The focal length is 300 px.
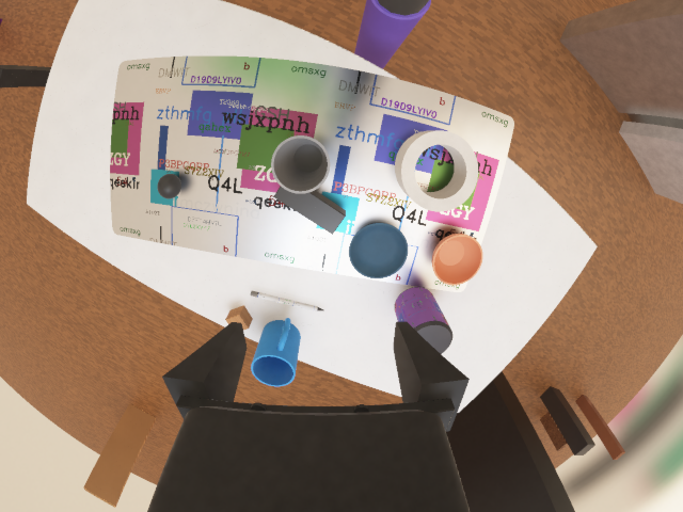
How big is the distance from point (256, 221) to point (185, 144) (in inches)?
6.73

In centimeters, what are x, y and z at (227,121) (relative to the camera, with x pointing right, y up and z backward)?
(-16.8, 20.0, -39.5)

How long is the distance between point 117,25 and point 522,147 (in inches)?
61.44

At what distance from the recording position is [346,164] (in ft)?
1.399

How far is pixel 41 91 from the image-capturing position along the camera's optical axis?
3.197 ft

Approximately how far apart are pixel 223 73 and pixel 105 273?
171.0cm

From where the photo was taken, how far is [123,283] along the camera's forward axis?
1.475 m

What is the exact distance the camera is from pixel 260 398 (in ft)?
5.973

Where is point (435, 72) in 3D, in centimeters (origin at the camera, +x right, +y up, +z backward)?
(40.8, 79.6, -109.6)

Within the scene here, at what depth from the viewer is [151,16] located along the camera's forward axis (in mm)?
313

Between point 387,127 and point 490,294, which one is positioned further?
point 490,294

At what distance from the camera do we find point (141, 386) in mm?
1830

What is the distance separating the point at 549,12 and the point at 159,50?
1.729 meters

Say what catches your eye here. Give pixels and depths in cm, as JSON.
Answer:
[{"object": "bowl", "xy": [378, 251], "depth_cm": 47.6}, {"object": "pen", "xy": [286, 301], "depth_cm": 50.6}, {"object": "block", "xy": [314, 208], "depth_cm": 41.6}, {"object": "can", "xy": [424, 317], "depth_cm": 42.1}, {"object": "mug", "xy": [271, 347], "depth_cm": 45.9}, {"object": "cup", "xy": [300, 164], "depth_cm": 42.1}]

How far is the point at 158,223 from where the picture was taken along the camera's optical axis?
454 mm

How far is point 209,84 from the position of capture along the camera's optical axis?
371 millimetres

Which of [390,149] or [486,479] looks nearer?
[390,149]

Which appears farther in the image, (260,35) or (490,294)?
(490,294)
